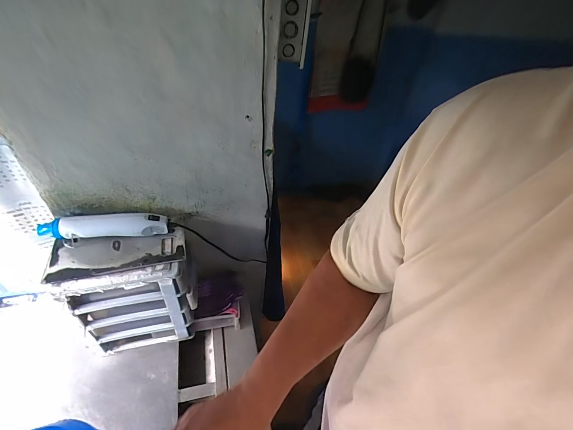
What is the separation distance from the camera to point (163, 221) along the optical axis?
23.88 inches

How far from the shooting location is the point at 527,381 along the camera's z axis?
17.9 cm

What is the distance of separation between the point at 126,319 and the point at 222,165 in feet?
1.260

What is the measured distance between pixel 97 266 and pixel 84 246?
0.067m

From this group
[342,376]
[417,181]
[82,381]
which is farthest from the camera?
[82,381]

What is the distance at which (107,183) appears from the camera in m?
0.567

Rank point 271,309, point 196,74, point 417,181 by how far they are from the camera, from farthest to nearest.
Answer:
point 271,309 → point 196,74 → point 417,181

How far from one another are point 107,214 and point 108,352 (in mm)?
342

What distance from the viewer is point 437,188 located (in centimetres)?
22.4

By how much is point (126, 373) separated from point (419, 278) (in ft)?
2.298

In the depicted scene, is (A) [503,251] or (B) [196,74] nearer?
(A) [503,251]

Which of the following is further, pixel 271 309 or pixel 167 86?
pixel 271 309

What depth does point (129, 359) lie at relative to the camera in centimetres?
68.2

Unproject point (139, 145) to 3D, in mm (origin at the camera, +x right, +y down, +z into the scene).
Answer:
(-265, -125, 533)

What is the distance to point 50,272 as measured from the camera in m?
0.542

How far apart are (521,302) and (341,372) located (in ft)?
0.951

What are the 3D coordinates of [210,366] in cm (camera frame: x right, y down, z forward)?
(-18.5, 36.9, 71.8)

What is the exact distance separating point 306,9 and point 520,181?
0.428 metres

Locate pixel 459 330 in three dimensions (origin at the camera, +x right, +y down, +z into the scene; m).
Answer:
(0.122, 0.081, 0.207)

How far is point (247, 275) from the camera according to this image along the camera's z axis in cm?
90.6

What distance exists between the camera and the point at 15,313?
2.473ft

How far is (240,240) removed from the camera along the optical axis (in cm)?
77.3
